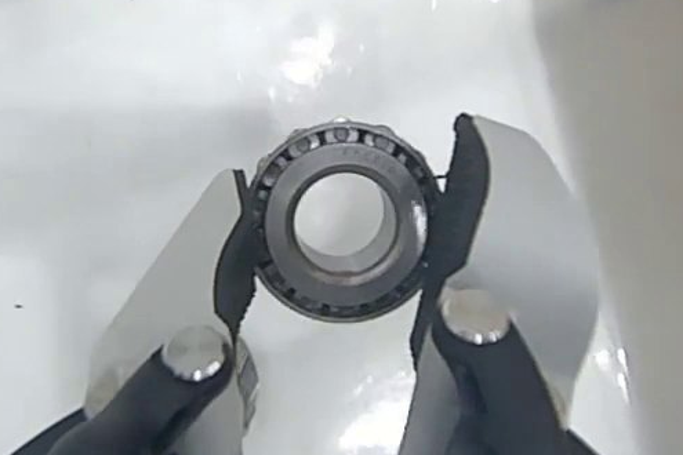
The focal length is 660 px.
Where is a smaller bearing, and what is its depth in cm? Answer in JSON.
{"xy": [373, 279], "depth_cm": 11.5}
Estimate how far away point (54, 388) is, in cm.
15.6
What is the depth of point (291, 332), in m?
0.16
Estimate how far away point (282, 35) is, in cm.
15.2
